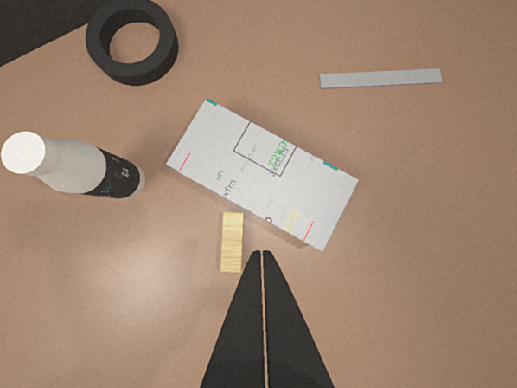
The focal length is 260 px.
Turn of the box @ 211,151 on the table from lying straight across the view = 29°
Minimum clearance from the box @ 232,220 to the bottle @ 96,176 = 0.11 m
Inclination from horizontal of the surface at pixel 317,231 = 0°
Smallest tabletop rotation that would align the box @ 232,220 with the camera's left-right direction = 88°
